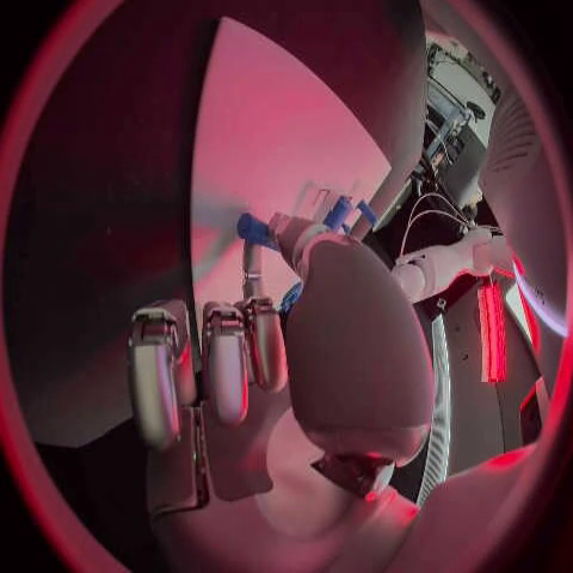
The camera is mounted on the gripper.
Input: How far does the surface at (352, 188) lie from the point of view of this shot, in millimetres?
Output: about 213 millimetres
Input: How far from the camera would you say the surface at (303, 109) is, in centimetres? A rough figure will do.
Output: about 8 centimetres
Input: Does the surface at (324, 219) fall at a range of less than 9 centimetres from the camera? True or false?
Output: false
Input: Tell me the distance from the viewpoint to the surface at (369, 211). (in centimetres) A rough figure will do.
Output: about 25 centimetres
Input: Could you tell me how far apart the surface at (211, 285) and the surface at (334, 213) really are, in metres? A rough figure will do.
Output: about 0.15 metres
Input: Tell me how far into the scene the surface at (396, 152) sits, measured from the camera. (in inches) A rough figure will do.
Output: about 9 inches
